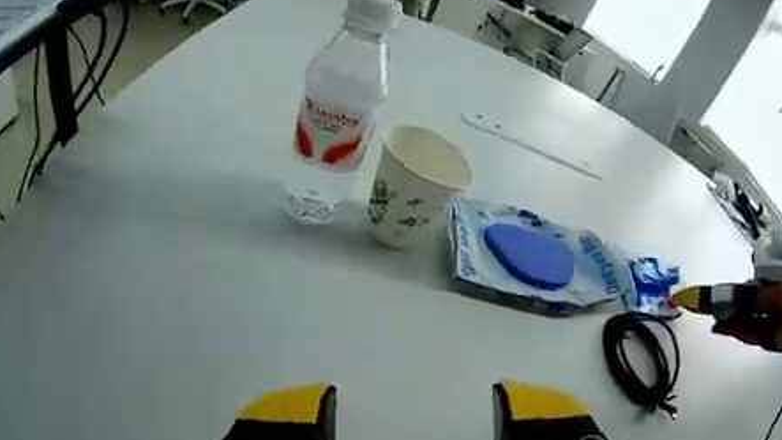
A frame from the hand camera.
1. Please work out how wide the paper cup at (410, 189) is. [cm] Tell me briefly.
Width-wise, the paper cup at (410, 189) comes in at 6.0 centimeters.
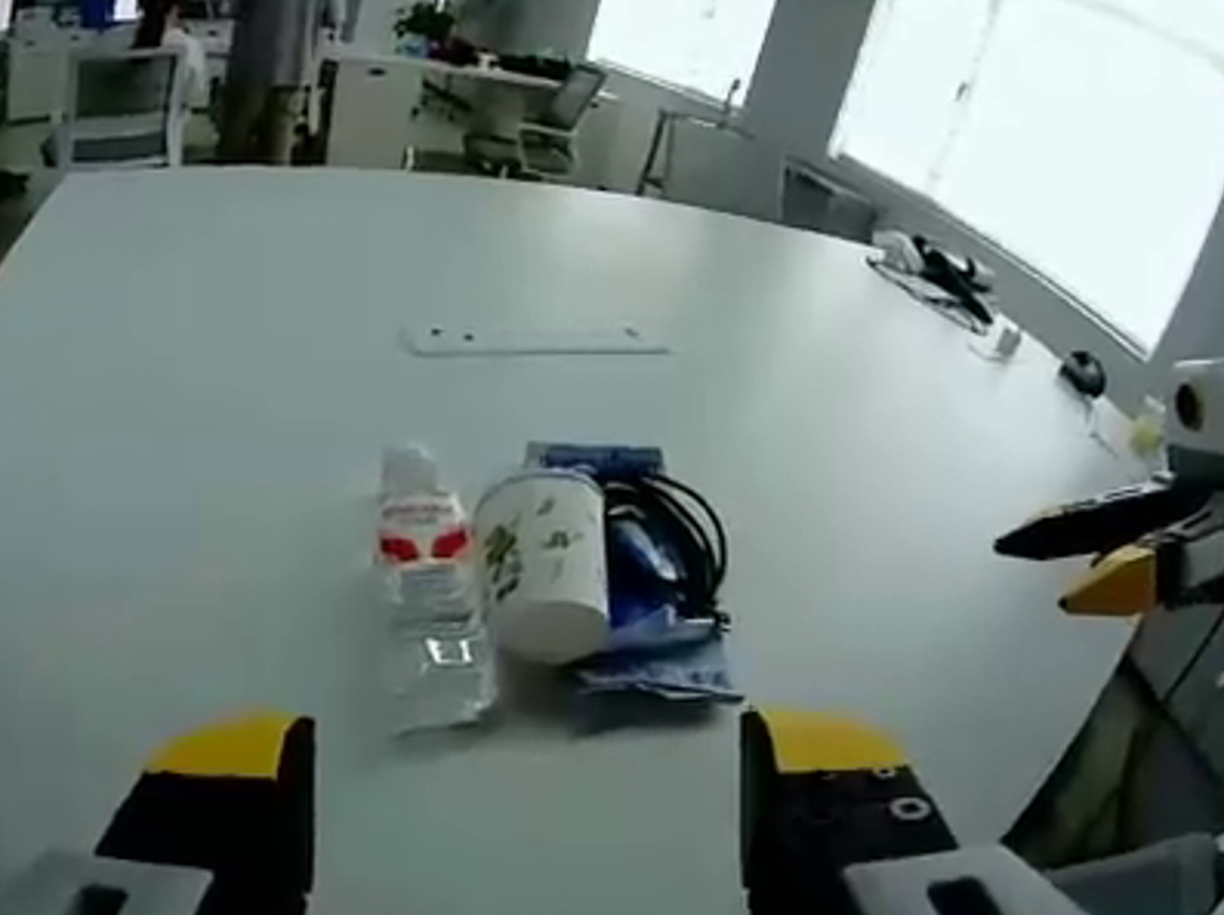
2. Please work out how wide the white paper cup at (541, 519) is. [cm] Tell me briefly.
Width-wise, the white paper cup at (541, 519) comes in at 5.9 centimeters.
